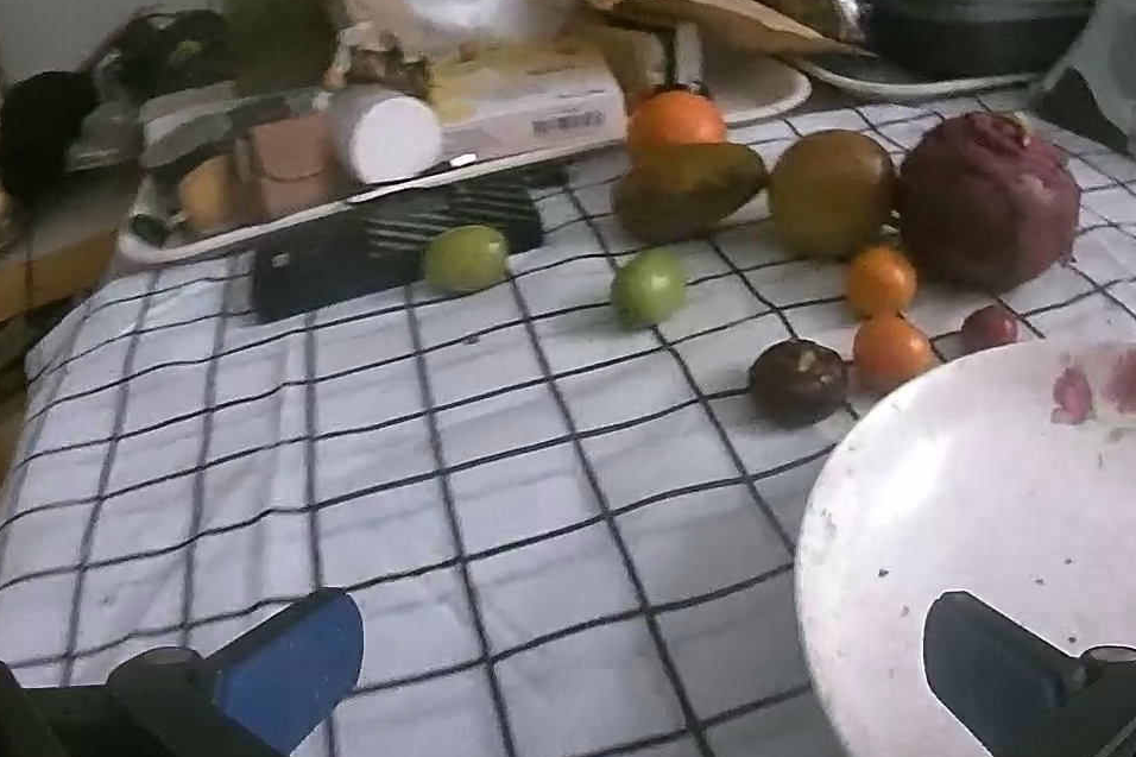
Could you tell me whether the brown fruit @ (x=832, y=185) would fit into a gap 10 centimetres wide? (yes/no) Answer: Yes
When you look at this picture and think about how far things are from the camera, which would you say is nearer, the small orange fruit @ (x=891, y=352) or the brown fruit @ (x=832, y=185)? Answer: Between the small orange fruit @ (x=891, y=352) and the brown fruit @ (x=832, y=185), the lens is nearest to the small orange fruit.
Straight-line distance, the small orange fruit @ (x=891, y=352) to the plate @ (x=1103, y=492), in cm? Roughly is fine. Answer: The actual distance between the small orange fruit @ (x=891, y=352) and the plate @ (x=1103, y=492) is close to 9 centimetres.
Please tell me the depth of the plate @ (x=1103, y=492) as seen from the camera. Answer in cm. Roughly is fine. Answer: From where the picture was taken, the plate @ (x=1103, y=492) is about 25 centimetres away.
